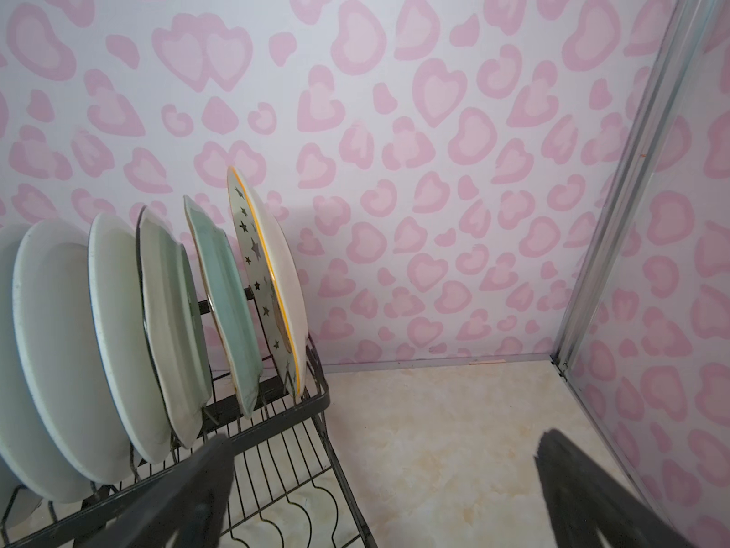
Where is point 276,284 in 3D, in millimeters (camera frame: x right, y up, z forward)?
(-59, -7, 211)

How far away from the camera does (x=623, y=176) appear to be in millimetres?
440

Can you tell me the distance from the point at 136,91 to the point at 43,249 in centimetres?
31.0

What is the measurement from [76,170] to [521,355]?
82.5 centimetres

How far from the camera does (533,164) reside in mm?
453

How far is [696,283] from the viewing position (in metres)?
0.375

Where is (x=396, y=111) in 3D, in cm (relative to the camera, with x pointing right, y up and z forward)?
(4.6, 21.2, 42.7)

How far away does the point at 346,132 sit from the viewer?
17.36 inches

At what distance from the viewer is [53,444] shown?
0.187 meters

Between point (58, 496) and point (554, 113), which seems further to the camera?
point (554, 113)

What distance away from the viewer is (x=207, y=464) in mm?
86

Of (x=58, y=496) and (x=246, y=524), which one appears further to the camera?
(x=246, y=524)

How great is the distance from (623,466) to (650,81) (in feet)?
1.800

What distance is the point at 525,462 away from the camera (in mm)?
447

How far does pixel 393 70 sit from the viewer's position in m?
0.405

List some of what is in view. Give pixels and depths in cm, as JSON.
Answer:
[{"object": "starred yellow-rimmed plate", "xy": [279, 265], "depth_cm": 21.8}, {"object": "basket", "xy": [279, 417], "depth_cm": 25.7}]

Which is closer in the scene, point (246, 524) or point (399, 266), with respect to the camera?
point (246, 524)

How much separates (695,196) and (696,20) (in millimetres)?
192
